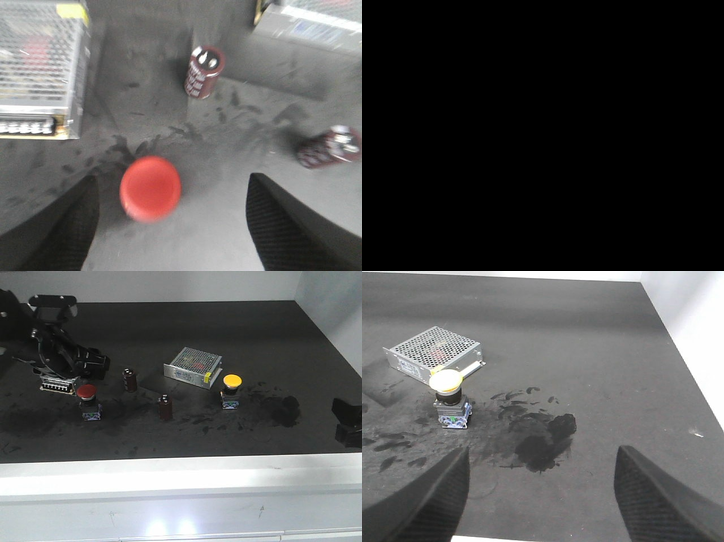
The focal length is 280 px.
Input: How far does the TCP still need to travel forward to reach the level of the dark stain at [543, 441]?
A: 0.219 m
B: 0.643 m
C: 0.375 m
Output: A
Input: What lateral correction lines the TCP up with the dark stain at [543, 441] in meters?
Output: right by 0.003 m
